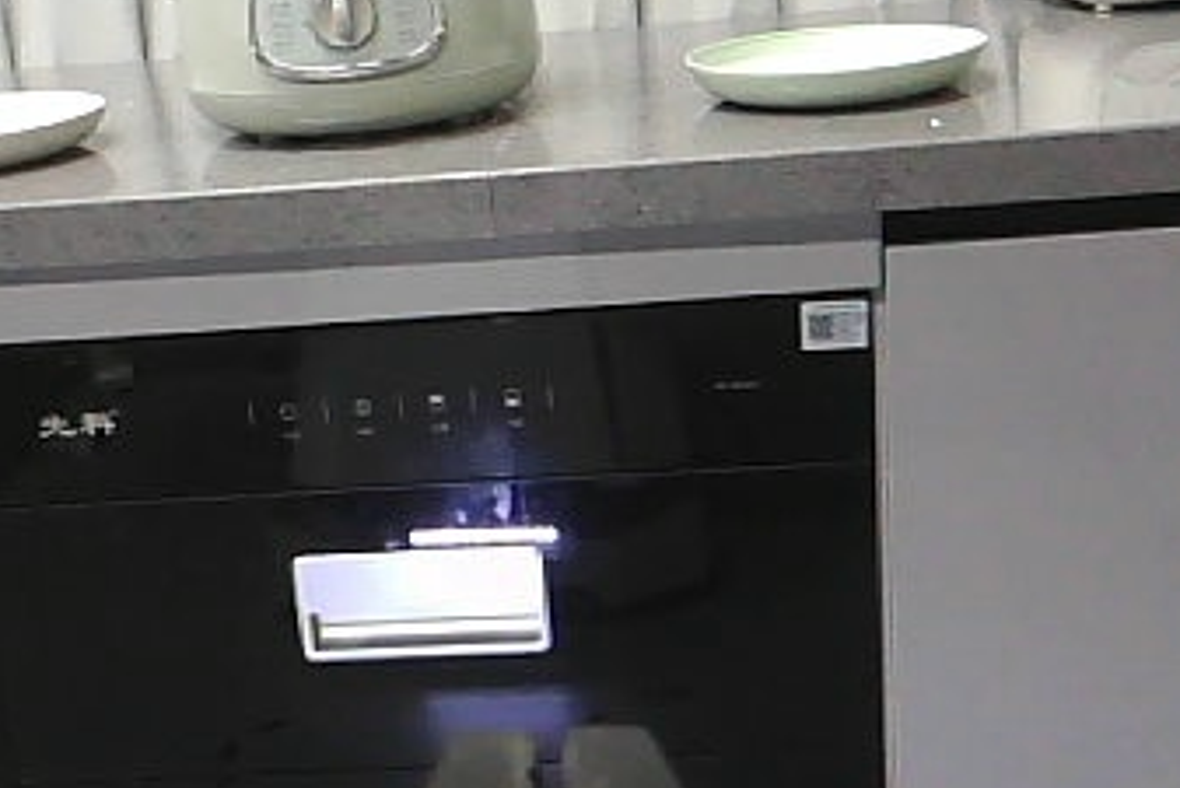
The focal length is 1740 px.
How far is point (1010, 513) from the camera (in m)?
1.075
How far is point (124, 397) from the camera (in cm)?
109.6
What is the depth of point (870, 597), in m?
1.107
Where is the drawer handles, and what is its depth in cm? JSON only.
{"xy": [428, 604], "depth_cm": 113.4}
